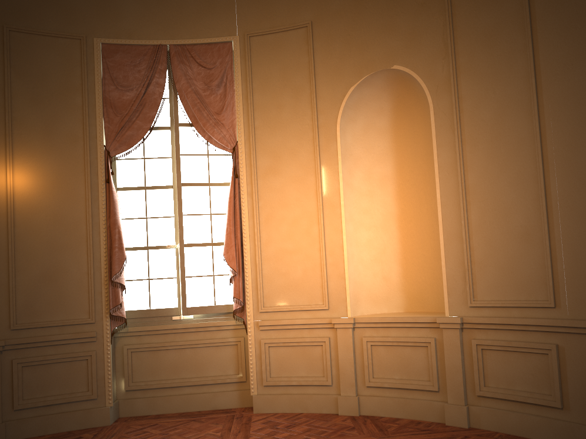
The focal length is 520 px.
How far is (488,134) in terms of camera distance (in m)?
4.10

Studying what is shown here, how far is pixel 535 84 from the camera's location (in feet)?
12.4

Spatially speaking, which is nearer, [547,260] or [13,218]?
[547,260]

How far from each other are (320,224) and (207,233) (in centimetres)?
122

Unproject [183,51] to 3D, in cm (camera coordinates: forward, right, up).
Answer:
(546, -112, 171)

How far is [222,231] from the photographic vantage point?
5.42m

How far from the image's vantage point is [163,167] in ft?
18.1

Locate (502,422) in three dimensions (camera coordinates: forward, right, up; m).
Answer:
(3.87, 1.61, -1.57)

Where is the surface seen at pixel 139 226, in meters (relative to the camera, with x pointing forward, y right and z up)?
(5.43, -1.57, -0.08)

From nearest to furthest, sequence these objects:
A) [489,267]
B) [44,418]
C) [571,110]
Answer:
[571,110] < [489,267] < [44,418]

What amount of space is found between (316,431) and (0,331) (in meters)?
2.93

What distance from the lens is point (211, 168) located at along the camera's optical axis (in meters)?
5.47

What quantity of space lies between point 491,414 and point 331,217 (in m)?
2.19

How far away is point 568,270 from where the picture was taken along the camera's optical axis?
354 cm

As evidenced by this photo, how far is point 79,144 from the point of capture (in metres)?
5.18

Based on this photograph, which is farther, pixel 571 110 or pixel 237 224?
pixel 237 224

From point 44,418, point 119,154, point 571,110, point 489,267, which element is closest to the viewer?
point 571,110

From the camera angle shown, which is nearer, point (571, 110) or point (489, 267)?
point (571, 110)

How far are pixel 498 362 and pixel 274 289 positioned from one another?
7.07 ft

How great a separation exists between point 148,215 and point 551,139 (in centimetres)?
381

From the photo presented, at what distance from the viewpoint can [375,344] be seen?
465cm

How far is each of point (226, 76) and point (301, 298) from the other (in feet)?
7.78

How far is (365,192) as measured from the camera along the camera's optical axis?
202 inches
